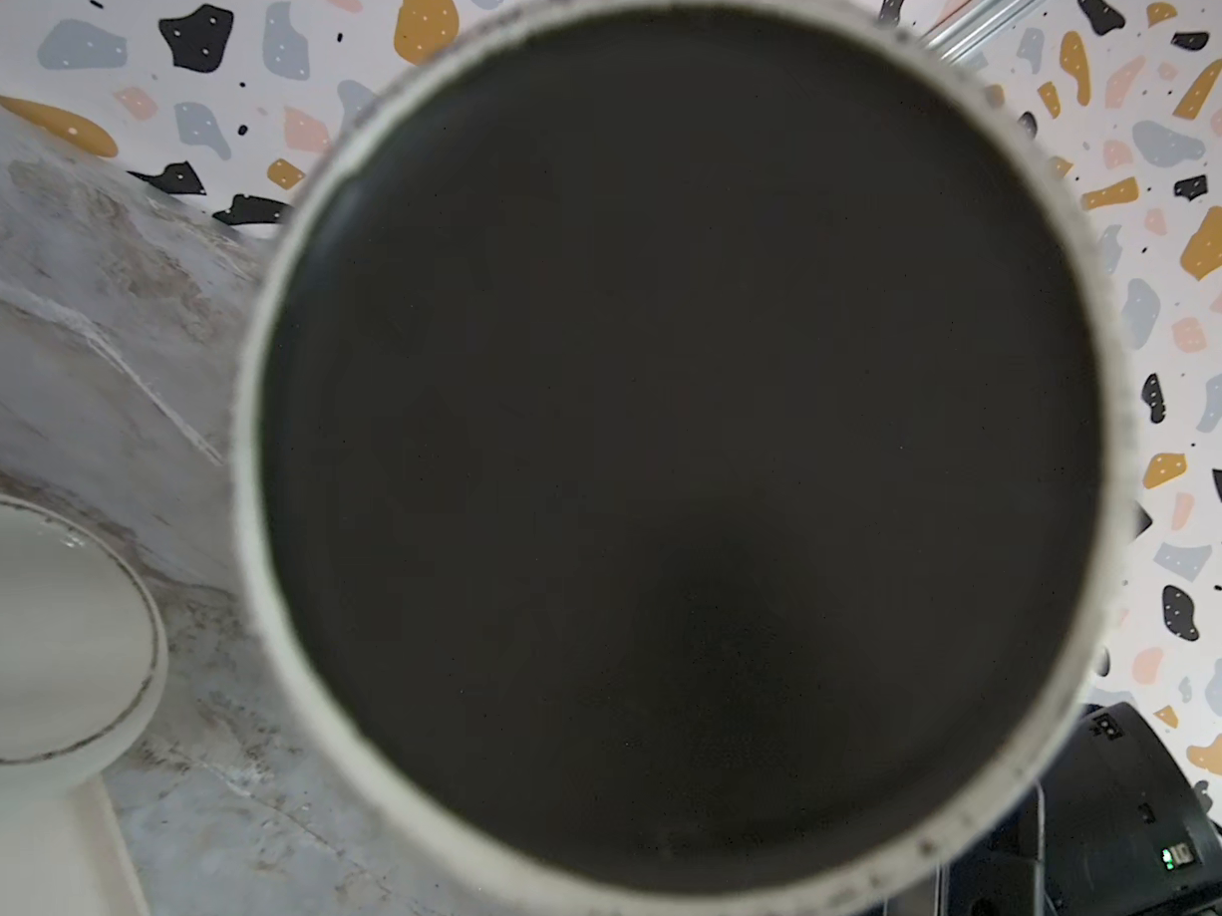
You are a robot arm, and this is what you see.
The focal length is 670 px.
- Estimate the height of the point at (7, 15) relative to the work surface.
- about 2.2 centimeters
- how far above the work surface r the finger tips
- about 23.3 centimeters
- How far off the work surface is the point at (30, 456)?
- about 0.0 centimeters
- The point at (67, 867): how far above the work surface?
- about 0.0 centimeters
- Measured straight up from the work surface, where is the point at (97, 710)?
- about 8.2 centimeters
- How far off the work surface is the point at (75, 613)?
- about 8.1 centimeters
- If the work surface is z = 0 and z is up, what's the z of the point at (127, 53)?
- about 4.1 centimeters
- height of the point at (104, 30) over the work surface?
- about 4.4 centimeters
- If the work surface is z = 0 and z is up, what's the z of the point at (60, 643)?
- about 8.1 centimeters
